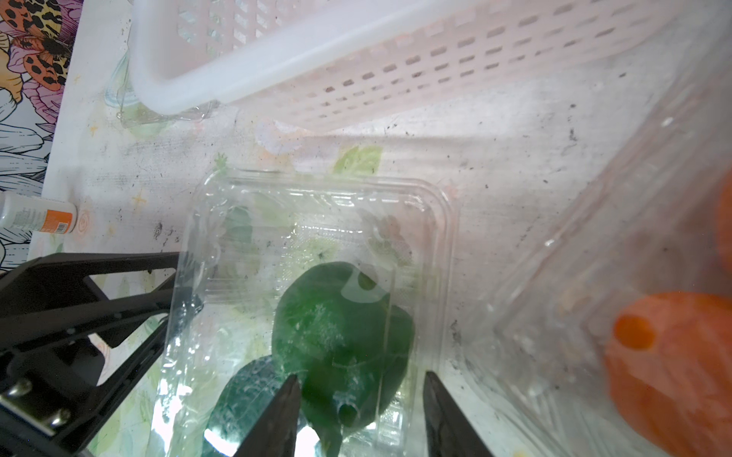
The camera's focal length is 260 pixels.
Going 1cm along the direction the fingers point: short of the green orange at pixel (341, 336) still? Yes.
